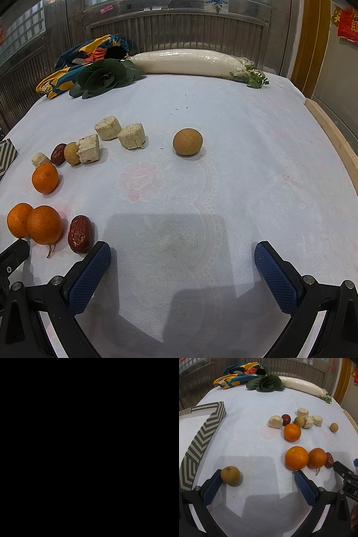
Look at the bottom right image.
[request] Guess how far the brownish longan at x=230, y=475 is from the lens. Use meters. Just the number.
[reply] 0.087
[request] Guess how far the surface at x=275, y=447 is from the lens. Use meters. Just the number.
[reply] 0.139
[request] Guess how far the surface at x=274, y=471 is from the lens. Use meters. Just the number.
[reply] 0.116
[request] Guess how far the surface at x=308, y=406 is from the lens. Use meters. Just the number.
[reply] 0.253
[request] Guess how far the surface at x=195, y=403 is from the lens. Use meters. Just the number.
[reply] 0.551
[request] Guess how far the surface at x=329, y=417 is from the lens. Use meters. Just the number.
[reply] 0.236
